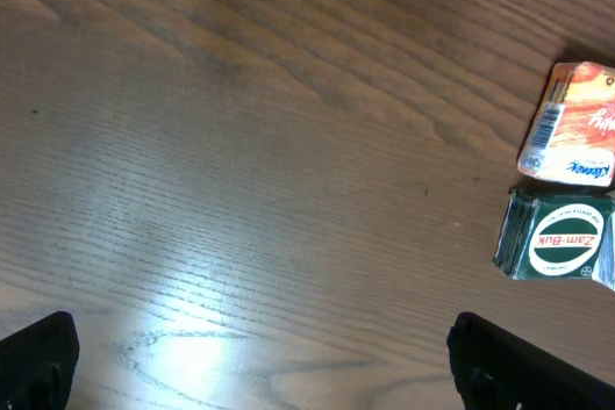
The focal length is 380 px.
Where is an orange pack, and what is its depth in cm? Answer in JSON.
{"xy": [580, 120], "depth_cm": 23.4}
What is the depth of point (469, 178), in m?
0.270
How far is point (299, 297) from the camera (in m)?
0.287
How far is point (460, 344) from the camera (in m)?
0.090
